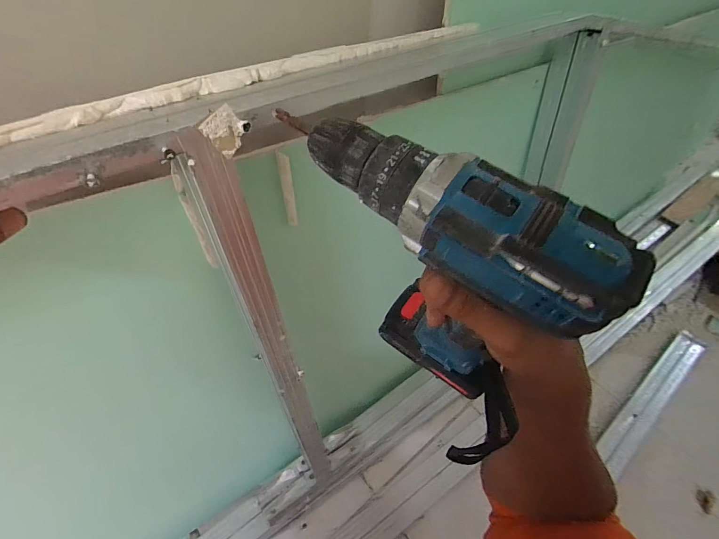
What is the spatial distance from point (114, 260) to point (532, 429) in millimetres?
727

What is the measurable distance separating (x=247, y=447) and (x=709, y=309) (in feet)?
4.574

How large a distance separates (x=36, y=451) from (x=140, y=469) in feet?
0.555

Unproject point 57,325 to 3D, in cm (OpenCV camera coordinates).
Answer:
(-53.0, 9.9, 61.2)

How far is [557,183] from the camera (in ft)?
2.089

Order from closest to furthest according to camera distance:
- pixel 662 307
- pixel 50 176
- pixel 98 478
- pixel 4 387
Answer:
1. pixel 50 176
2. pixel 4 387
3. pixel 98 478
4. pixel 662 307

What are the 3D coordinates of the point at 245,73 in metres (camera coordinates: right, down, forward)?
(-0.096, -0.165, 0.293)

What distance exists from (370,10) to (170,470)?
2.816ft

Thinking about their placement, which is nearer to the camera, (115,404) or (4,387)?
(4,387)

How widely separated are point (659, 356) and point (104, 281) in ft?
4.278

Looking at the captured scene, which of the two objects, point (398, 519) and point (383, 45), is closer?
point (383, 45)

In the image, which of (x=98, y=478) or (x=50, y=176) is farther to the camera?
(x=98, y=478)

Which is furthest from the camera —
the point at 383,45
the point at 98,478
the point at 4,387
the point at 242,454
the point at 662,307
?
the point at 662,307

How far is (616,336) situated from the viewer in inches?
36.11

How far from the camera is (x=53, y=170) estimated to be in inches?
8.06

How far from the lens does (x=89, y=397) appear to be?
0.641 metres

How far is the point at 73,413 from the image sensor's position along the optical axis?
622 mm

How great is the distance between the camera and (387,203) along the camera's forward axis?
0.645 feet

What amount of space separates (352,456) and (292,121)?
0.647 meters

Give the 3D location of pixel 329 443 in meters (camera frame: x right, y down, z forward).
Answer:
(-0.059, 0.345, 0.693)

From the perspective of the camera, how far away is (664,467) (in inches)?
31.98

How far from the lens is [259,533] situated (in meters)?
0.606

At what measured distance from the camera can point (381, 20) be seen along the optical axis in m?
0.428
